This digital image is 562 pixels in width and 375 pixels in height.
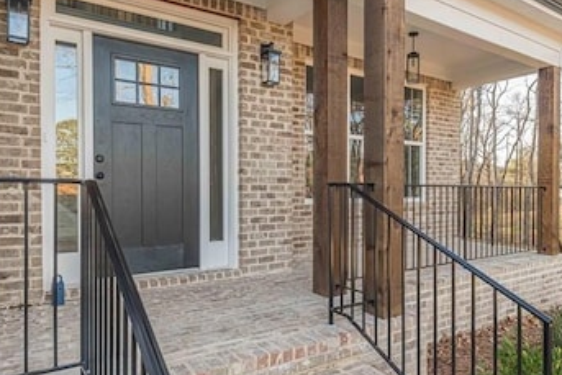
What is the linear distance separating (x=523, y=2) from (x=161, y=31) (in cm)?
360

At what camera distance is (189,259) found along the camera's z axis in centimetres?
414

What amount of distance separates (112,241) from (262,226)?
281 centimetres

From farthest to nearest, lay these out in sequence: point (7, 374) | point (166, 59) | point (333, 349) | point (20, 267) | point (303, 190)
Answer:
point (303, 190) > point (166, 59) > point (20, 267) > point (333, 349) > point (7, 374)

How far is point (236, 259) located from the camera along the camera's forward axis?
14.2ft

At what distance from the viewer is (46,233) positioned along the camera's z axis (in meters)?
3.49

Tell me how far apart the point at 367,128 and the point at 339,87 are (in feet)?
2.04

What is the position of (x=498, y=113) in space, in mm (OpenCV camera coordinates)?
(6566, -2178, 13116)

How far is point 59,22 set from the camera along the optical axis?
3587mm

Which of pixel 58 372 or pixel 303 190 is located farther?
pixel 303 190

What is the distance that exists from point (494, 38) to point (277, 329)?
12.6ft

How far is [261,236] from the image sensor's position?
4.46 m

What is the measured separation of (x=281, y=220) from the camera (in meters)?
4.62

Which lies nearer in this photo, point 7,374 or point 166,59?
point 7,374

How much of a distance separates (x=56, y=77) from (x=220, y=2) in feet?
5.23

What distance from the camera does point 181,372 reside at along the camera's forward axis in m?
2.13

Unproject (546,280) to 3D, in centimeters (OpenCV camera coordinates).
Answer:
(314, 111, 499)

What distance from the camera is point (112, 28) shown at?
3789mm

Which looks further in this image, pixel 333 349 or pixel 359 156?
pixel 359 156

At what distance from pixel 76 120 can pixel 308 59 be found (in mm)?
2800

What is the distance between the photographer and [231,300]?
3.43 metres

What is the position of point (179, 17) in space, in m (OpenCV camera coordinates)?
(-0.87, -1.48, 4.09)

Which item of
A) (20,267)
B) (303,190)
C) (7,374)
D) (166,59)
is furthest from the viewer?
(303,190)
